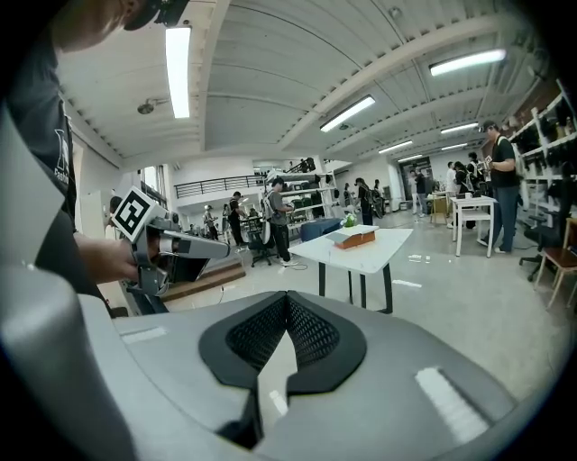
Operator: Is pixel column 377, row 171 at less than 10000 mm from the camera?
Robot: Yes
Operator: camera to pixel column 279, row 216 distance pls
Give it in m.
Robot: 2.555 m
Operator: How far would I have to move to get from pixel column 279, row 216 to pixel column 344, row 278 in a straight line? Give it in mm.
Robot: 1546 mm
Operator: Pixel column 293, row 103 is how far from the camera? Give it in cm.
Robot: 193.4 cm
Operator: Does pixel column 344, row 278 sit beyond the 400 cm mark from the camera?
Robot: No
